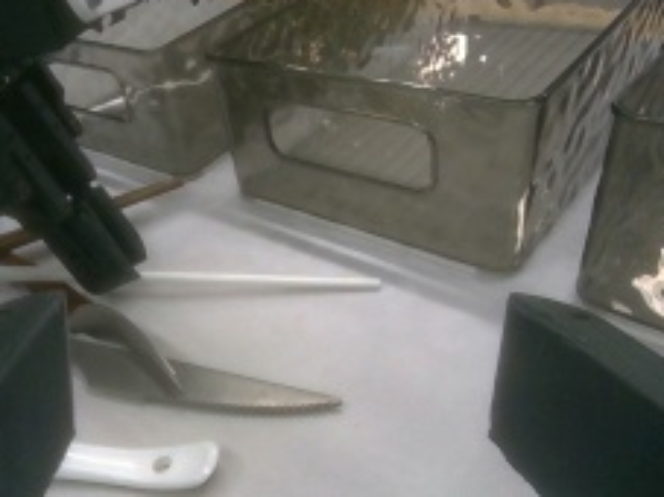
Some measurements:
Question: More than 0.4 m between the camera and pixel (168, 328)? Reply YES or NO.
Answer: NO

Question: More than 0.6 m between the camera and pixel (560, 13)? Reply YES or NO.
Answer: NO

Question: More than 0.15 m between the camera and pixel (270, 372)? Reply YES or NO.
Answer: YES

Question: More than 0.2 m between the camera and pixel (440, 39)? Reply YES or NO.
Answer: YES

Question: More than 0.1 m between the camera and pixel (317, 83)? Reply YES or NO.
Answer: YES

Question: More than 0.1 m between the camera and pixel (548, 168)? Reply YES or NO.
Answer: YES

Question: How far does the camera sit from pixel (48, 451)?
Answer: 0.080 m

